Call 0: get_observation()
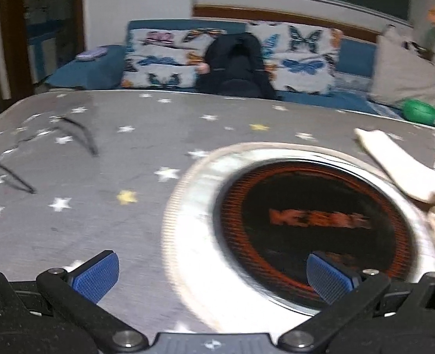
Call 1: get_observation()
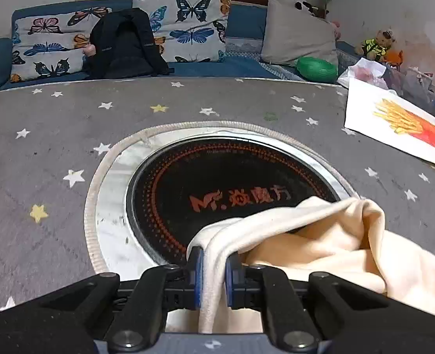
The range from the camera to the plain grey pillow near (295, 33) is 1.8 m.
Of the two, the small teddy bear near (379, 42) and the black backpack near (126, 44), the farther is the small teddy bear.
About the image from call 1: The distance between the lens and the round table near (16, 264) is 0.2 m.
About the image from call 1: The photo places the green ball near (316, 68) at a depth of 1.6 m.
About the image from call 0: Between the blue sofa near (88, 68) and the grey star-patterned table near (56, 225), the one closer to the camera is the grey star-patterned table.
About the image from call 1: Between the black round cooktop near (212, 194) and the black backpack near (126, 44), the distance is 1.2 m.
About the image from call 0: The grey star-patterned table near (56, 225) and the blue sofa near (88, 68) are 1.2 m apart.
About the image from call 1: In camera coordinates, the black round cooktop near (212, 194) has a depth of 0.3 m.
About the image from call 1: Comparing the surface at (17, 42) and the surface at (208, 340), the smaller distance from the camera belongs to the surface at (208, 340).
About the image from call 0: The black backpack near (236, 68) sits 1.4 m from the camera.
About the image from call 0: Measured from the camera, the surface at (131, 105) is 0.5 m away.
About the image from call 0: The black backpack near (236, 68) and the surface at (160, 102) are 1.0 m apart.
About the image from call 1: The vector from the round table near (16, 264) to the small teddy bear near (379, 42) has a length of 2.3 m.
